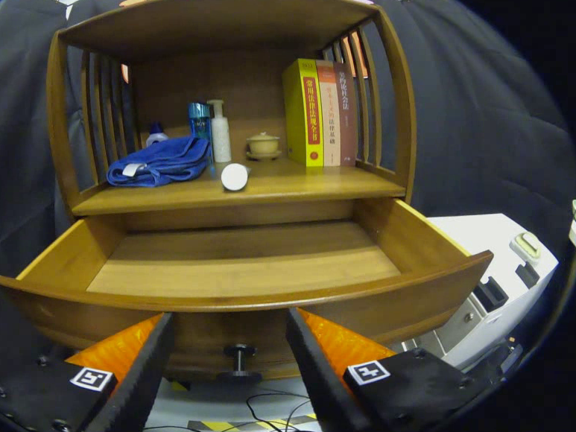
What's the range from the camera to the surface at [399, 227]? Give it in mm. Just the number.

361

Which lies at a shorter distance from the camera: the surface at [150, 217] or the surface at [69, 173]?

surface at [69, 173]

Given the surface at [305, 179] and the surface at [130, 334], return the one closer to the camera.

surface at [130, 334]

How far back is the surface at [311, 207] relative to the surface at [353, 371], as seen by the camera? Give it in mm. Just the number.

424

Based on this photo, what's the distance between the surface at [311, 207] and the surface at [69, 173]? Give it in mm. Just the number.

447

